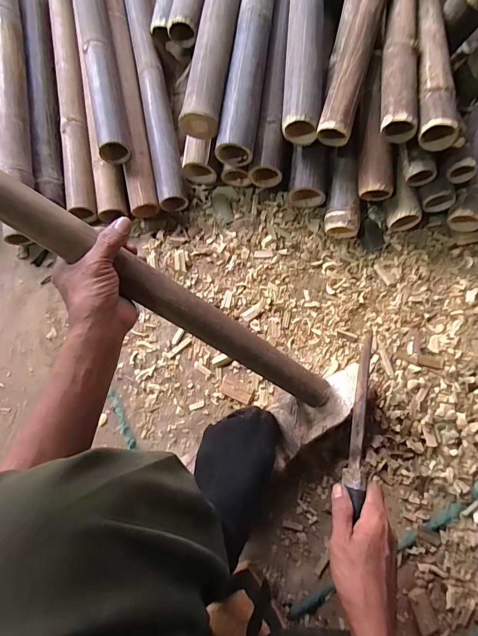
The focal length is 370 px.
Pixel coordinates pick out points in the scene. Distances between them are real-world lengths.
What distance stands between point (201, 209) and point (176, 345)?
0.267 meters

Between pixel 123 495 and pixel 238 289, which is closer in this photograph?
pixel 123 495

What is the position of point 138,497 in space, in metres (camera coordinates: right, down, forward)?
(-0.055, 0.098, 0.212)

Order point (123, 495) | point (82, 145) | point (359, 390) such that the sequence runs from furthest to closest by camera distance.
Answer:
point (82, 145) → point (359, 390) → point (123, 495)

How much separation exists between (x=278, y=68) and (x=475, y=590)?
89.5 cm

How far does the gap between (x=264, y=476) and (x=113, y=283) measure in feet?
1.075

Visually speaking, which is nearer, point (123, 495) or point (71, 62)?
point (123, 495)

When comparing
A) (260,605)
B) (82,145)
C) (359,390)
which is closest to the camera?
(260,605)

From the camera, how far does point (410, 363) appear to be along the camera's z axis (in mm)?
610

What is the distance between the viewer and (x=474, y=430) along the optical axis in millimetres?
575

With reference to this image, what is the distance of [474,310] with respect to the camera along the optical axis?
0.618m

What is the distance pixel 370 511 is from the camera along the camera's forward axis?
1.444 feet

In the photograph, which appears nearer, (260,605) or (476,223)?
(260,605)

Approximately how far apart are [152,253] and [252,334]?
0.295 m

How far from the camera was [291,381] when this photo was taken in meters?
0.531

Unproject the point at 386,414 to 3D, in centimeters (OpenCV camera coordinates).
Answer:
(23.7, 15.4, 59.4)

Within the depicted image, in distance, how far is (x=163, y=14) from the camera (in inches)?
28.03

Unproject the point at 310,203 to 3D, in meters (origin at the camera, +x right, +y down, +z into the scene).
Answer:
(0.134, -0.213, 0.672)

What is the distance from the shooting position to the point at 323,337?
0.636 m

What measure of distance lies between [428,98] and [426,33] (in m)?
0.157

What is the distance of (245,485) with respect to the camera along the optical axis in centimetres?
51.2

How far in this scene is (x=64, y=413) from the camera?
0.369m

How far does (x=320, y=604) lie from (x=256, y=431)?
26.9cm
